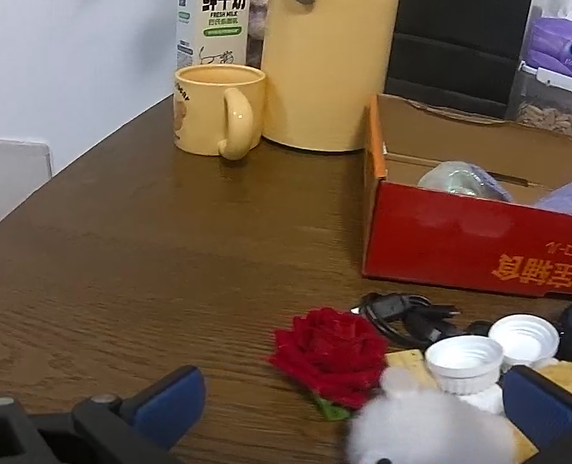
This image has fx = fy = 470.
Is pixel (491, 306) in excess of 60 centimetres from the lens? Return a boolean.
False
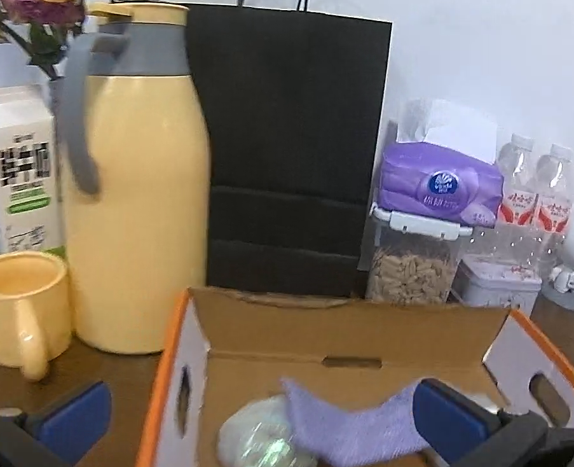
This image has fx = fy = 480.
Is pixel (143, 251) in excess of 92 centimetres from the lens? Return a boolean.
False
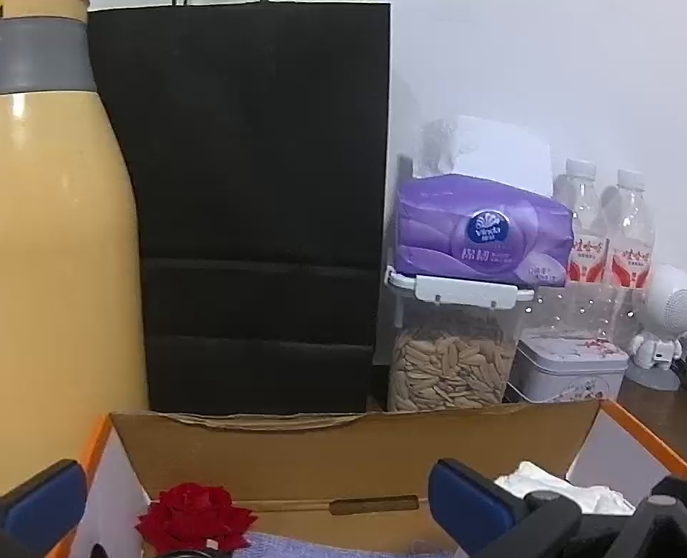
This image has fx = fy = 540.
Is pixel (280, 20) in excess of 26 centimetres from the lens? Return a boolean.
True
